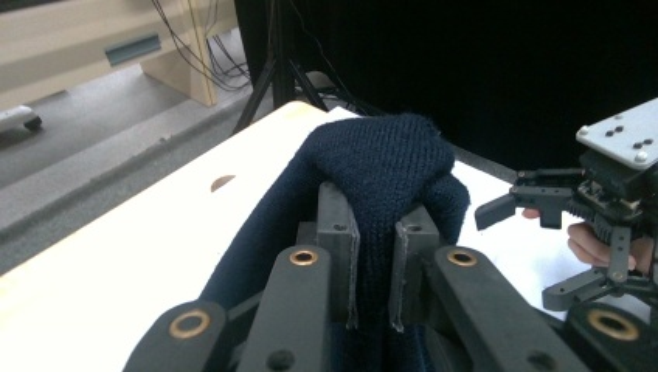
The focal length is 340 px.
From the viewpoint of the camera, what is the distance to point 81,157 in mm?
1400

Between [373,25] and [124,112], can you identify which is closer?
[373,25]

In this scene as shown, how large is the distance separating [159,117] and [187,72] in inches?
10.24

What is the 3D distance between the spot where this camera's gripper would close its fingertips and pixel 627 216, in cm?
24.7

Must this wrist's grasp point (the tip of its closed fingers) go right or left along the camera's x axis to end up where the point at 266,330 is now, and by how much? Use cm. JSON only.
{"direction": "left", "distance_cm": 1.9}

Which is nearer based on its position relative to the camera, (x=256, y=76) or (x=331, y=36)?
(x=331, y=36)

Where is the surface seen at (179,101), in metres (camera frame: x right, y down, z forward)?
(-0.776, -0.436, 1.728)

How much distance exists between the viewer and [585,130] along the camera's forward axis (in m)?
0.257

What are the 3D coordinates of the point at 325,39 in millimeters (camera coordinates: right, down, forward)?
(-18, -542, 1241)

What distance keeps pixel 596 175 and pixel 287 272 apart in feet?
0.955

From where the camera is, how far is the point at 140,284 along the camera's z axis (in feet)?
1.181

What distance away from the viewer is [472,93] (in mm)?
1039

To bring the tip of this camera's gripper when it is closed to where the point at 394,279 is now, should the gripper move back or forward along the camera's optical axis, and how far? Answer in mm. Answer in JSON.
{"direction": "back", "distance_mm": 29}

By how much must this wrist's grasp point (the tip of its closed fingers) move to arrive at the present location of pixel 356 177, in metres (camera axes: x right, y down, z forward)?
(-0.002, -0.010, -0.020)

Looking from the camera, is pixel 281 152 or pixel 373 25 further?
pixel 373 25

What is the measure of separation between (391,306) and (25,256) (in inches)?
55.16

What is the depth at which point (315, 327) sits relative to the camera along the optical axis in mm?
53

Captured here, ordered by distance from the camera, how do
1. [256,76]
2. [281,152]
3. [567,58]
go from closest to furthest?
[281,152] < [567,58] < [256,76]

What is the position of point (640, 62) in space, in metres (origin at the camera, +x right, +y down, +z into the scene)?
(0.712, -0.283, 0.768)

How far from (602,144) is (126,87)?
2097mm

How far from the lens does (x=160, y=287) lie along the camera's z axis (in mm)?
359

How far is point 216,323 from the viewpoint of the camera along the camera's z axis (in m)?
0.057

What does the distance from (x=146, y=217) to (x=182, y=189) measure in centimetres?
6.2

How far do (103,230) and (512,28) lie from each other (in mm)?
1017

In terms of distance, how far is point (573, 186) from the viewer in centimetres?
29.5

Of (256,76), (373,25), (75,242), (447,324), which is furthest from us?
(256,76)

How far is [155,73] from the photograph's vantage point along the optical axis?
1.859 metres
